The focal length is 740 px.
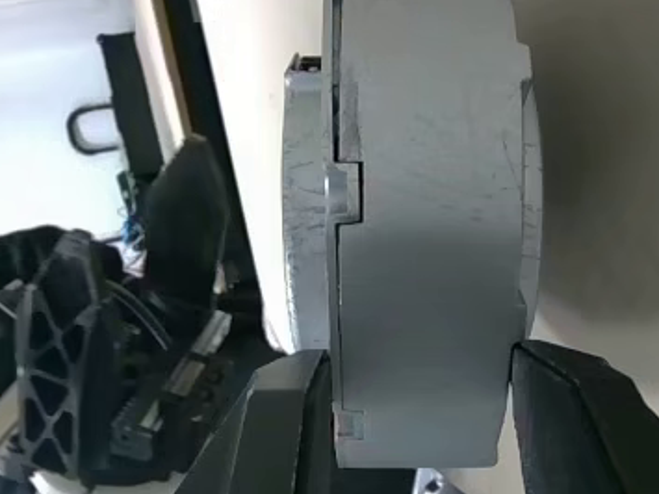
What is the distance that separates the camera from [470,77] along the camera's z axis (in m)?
0.097

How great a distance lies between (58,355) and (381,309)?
12.9 cm

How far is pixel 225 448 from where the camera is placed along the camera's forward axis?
71mm

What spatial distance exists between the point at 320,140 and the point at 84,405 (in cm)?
14.1

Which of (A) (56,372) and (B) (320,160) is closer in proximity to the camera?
(B) (320,160)

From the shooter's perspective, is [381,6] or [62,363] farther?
[62,363]

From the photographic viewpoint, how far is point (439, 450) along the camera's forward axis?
4.28 inches

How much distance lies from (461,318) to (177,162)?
174 millimetres

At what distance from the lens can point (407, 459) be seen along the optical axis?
0.111 m

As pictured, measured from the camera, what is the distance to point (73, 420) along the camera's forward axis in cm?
20.7

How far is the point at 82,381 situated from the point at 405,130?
0.461 ft

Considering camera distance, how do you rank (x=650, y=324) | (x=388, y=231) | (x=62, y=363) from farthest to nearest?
(x=62, y=363) → (x=650, y=324) → (x=388, y=231)

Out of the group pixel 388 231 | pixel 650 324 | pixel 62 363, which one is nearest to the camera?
pixel 388 231

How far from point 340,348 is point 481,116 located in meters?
0.036

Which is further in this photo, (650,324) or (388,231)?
(650,324)

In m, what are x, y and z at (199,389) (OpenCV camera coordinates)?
(-0.043, 0.048, 0.243)

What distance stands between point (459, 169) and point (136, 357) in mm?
171

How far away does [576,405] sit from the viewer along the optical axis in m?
0.077

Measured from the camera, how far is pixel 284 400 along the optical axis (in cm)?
7.7

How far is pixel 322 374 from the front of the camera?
0.291 ft

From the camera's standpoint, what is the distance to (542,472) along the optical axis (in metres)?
0.084

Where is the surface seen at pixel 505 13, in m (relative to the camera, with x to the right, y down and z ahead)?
(0.025, -0.032, 0.104)

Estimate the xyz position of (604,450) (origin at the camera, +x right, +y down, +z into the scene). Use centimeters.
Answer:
(2.7, 2.0, 7.0)
